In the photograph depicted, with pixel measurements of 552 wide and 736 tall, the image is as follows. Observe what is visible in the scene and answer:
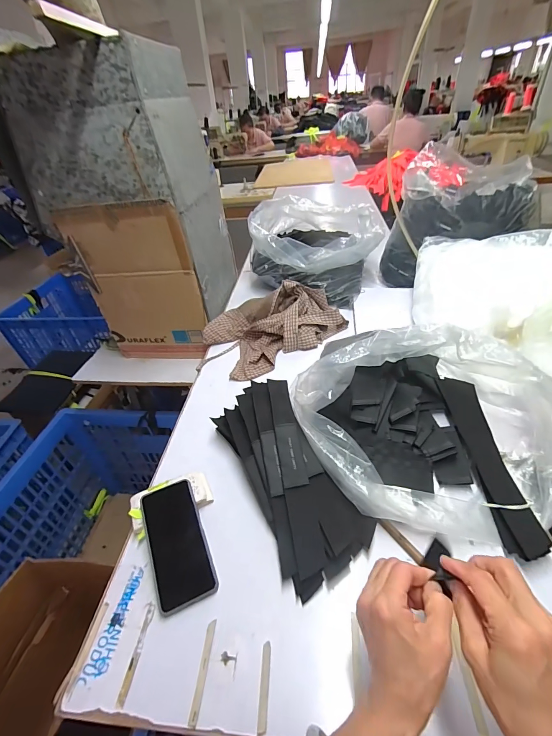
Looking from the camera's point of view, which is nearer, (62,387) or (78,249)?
(78,249)

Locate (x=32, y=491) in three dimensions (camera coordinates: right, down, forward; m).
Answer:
(-0.736, 0.373, 0.999)

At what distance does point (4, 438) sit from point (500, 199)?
1.577m

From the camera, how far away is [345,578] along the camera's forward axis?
0.445 metres

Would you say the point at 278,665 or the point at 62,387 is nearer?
the point at 278,665

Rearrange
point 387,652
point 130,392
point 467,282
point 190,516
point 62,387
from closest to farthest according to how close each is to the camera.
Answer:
point 387,652
point 190,516
point 467,282
point 130,392
point 62,387

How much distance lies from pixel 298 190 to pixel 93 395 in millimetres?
1846

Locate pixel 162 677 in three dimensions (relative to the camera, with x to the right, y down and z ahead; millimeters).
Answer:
(-131, 357, 380)

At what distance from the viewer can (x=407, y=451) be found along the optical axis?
1.792ft

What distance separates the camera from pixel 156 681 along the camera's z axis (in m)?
0.378

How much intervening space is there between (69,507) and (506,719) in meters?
1.327

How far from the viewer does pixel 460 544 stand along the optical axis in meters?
0.464

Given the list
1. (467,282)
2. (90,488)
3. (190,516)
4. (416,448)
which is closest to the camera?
(190,516)

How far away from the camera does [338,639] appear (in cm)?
40.0

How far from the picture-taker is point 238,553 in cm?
47.5

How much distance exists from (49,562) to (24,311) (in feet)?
4.851

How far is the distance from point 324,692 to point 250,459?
0.963 ft

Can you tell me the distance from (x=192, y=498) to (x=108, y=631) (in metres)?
0.182

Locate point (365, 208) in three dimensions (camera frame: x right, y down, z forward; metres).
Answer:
(0.294, -0.525, 1.086)

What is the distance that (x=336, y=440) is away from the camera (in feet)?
1.765

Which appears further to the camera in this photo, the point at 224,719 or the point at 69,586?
the point at 69,586

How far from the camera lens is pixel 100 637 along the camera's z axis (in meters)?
0.408

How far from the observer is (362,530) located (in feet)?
1.527
